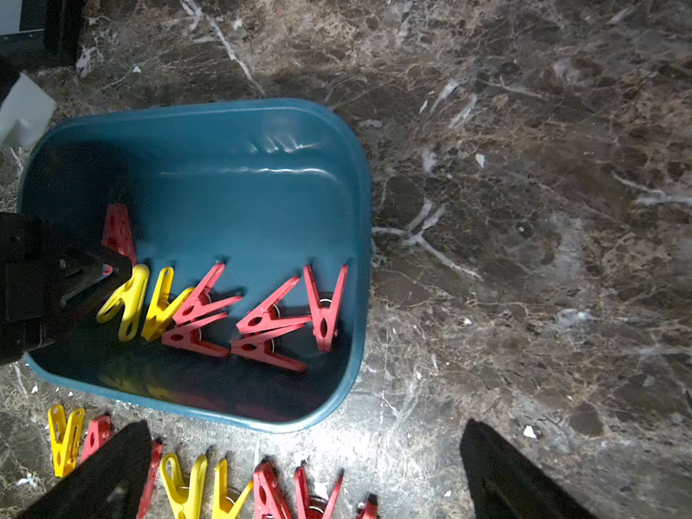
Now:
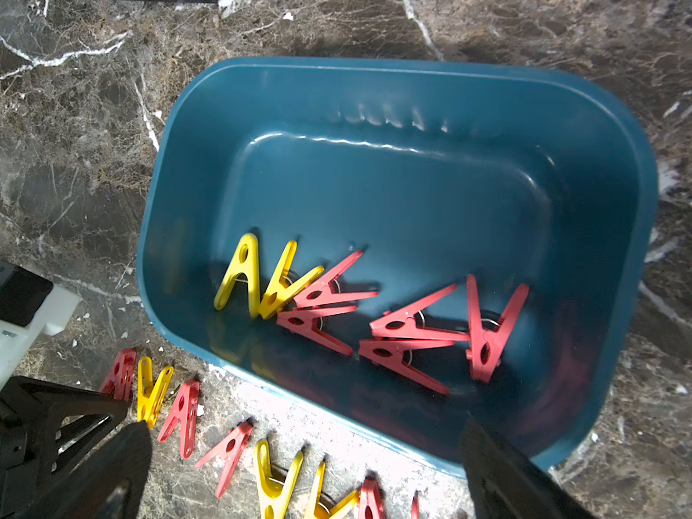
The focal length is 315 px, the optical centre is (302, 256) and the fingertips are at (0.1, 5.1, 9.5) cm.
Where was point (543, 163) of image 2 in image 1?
[337, 165]
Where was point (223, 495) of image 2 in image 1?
[146, 517]
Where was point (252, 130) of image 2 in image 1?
[117, 175]
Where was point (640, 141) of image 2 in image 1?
[355, 143]
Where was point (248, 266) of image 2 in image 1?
[130, 296]
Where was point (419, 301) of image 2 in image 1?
[270, 296]
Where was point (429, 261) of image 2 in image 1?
[277, 260]
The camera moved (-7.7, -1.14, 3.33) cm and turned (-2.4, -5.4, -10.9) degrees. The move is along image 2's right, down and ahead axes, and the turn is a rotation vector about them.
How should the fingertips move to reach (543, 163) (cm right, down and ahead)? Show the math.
Same point in image 1: (337, 165)
Lens distortion: small
Corrected for the turn = (337, 165) rotated by (2.4, 5.4, 10.9) degrees = (386, 160)
Parallax in x = 386 − 543 = -157 px
Pixels from centre = 386 − 302 = 84 px
Depth = (focal length × move right − pixels from centre × move ahead) / parallax = (315 × (-7.7) − 84 × 3.33) / (-157) = (-2425.5 − 279.72) / (-157) = -2705.22 / (-157) = 17.2 cm
Right of the camera ≈ 13.1 cm
Down from the camera ≈ -4.8 cm
From the fingertips = (right, down, depth) − fingertips = (13.1, -4.8, 17.2) − (0.1, 5.1, 9.5) = (13.0, -9.9, 7.7) cm
Would the fingertips close on that exact spot? no
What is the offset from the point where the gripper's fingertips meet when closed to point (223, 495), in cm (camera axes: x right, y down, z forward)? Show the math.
Same point in image 1: (146, 517)
Lens distortion: small
Corrected for the turn = (146, 517) rotated by (2.4, 5.4, 10.9) degrees = (144, 456)
Parallax in x = 144 − 223 = -79 px
Pixels from centre = 144 − 302 = -158 px
Depth = (focal length × move right − pixels from centre × move ahead) / parallax = (315 × (-7.7) − (-158) × 3.33) / (-79) = (-2425.5 − (-526.14)) / (-79) = -1899.36 / (-79) = 24.0 cm
Right of the camera ≈ -6.1 cm
Down from the camera ≈ 17.0 cm
From the fingertips = (right, down, depth) − fingertips = (-6.1, 17.0, 24.0) − (0.1, 5.1, 9.5) = (-6.2, 11.9, 14.5) cm
Would the fingertips close on that exact spot? no
